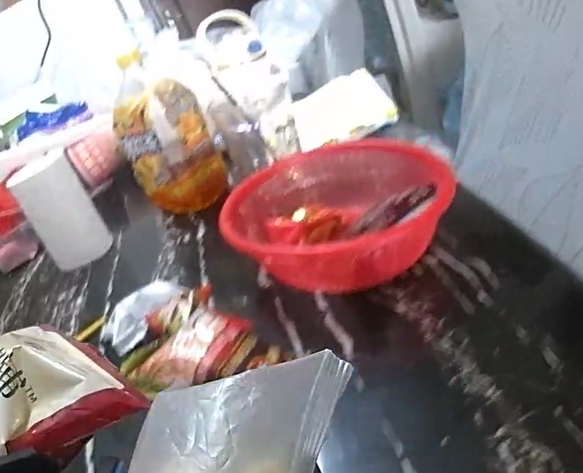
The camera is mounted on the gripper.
Input: Looking at this photo, what's the depth of the point at [124, 69] (metres)?
Output: 0.448
Input: I need to know which is nearer the camera, the point at [39, 266] or the point at [496, 430].
Output: point at [496, 430]
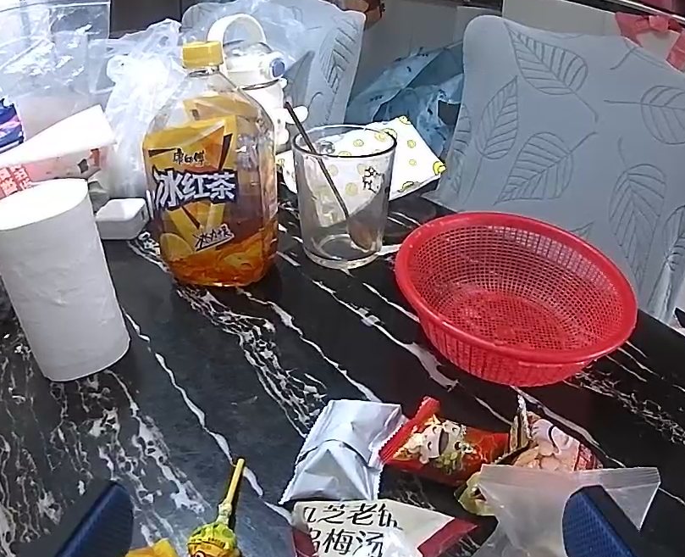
Input: Looking at this photo, what's the depth of the black table at pixel [219, 357] (metres)?
Output: 0.364
Input: I need to know which is nearer the camera, the point at [354, 275] or the white paper roll at pixel [54, 281].
Output: white paper roll at pixel [54, 281]
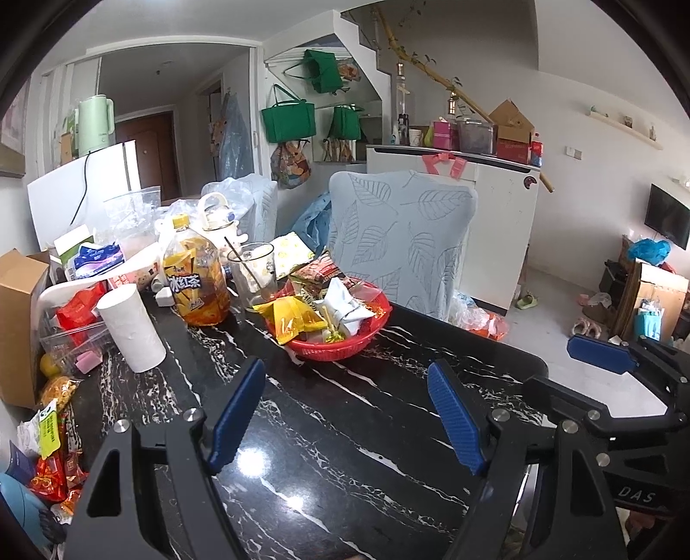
Input: Looking at this photo, what's the depth of the point at [227, 172] (metres)?
Output: 1.939
Input: I need to know which is nearer the camera, the snack basket at pixel [345, 345] or the table at pixel [367, 452].
Output: table
